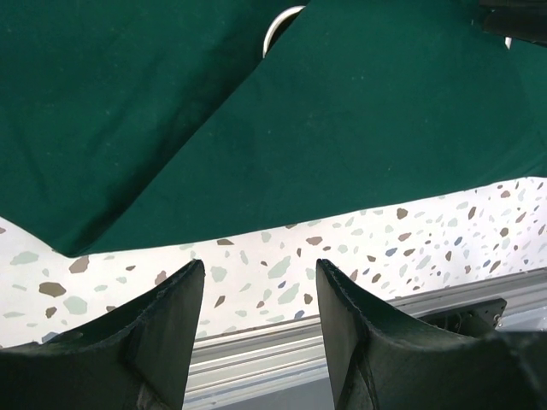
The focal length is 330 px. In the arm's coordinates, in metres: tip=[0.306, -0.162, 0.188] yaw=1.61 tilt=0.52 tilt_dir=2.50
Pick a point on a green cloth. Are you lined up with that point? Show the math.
Green cloth: at (380, 102)
Where the gripper would land: (205, 162)
Error right in the picture ≈ 0.159 m
Error up in the picture ≈ 0.044 m
Picture right, in the arm's axes = (cos(yaw), sin(yaw)) = (cos(1.61), sin(1.61)) = (-0.039, 0.999)
Picture up, in the arm's axes = (-sin(yaw), cos(yaw)) = (-0.999, -0.039)
Move = error right × picture right + error up × picture up = 0.159 × (-0.039, 0.999) + 0.044 × (-0.999, -0.039) = (-0.050, 0.157) m
Goal = tip + move = (0.306, -0.162) + (-0.050, 0.157) = (0.256, -0.005) m
Length of the move = √((-0.050)² + 0.157²) = 0.165 m
Lined up (within 0.02 m)? 0.165 ≥ 0.02, so no
